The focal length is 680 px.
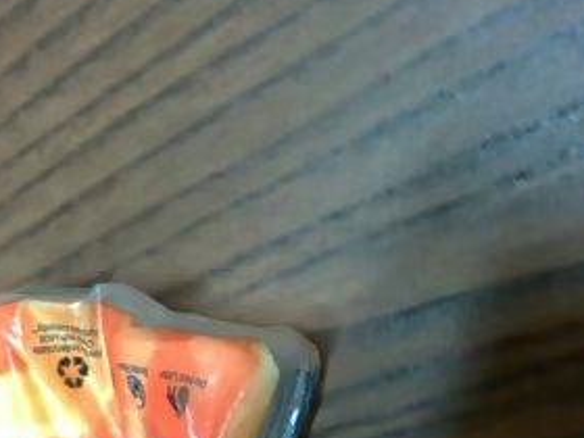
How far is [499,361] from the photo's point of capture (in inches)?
3.76

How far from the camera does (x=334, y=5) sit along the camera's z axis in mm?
107

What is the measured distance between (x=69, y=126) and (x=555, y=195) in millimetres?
80

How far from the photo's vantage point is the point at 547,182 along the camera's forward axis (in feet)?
0.315

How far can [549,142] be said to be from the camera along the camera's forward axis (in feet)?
0.316

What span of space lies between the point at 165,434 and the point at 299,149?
0.155 ft

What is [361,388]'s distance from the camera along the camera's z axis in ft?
0.330

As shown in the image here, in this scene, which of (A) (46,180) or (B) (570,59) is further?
(A) (46,180)

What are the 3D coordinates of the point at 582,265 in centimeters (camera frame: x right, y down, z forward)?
(3.8, 0.6, 9.4)

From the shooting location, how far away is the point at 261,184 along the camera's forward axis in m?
0.108

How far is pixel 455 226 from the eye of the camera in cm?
9.9

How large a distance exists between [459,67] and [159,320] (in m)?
0.058

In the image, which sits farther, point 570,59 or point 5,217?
point 5,217

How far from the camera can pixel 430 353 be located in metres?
0.098

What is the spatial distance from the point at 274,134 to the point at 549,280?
0.147ft

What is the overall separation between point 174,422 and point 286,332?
0.022 metres

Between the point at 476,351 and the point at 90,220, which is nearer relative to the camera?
the point at 476,351

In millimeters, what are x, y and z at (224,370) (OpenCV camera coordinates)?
(-9, 21, 92)

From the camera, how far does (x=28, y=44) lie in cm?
12.4

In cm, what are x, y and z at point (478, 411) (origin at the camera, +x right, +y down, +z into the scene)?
(2.6, 2.7, 9.6)
